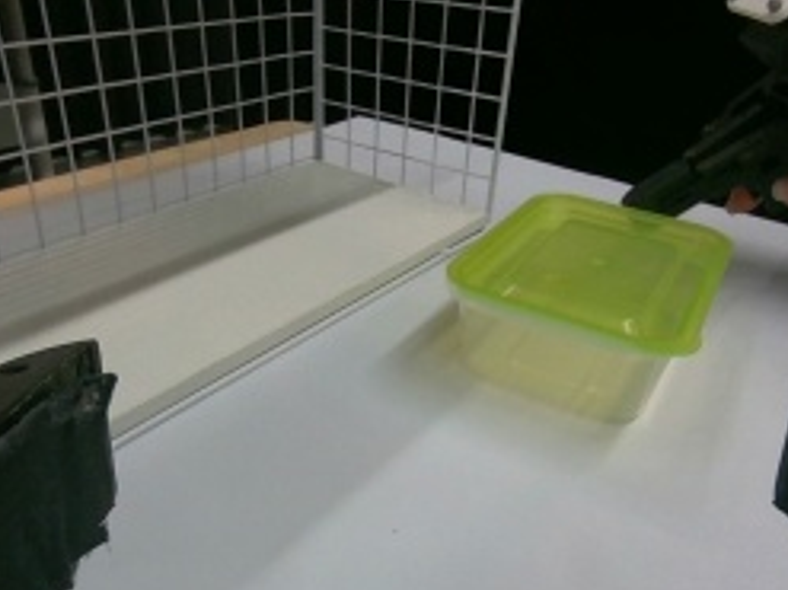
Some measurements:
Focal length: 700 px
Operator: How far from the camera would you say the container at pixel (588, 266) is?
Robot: Approx. 358 mm
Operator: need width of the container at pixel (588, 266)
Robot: Approx. 115 mm
